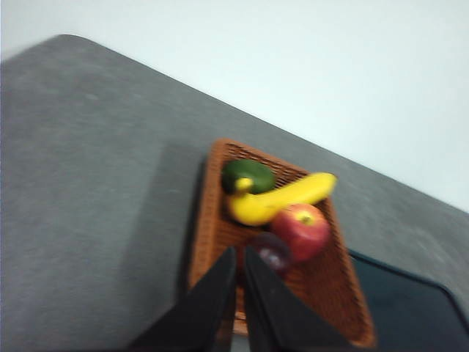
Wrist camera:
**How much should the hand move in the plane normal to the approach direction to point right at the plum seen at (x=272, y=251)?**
Aligning the claw with the plum seen at (x=272, y=251) in the end effector's frame takes 33 mm right and 122 mm down.

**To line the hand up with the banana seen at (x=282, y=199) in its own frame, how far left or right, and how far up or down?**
Aligning the claw with the banana seen at (x=282, y=199) in the gripper's frame takes 56 mm right and 113 mm down.

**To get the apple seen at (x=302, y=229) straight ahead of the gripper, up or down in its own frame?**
For pointing at the apple seen at (x=302, y=229), the required vertical shift in the gripper frame is down.

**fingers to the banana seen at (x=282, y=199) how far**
The distance from the fingertips to the banana seen at (x=282, y=199) is 327 mm.

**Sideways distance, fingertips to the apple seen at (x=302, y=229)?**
The left/right displacement of the apple seen at (x=302, y=229) relative to the tool tip is 72 mm right.

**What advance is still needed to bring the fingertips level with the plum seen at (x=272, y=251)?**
The axial distance from the jaws to the plum seen at (x=272, y=251) is 190 mm.

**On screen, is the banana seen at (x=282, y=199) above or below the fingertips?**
The banana seen at (x=282, y=199) appears above the fingertips in the photo.

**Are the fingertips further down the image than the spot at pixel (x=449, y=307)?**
No.

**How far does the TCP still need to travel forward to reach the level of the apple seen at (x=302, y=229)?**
Along the tool axis, the apple seen at (x=302, y=229) sits beyond the tool tip by 240 mm.

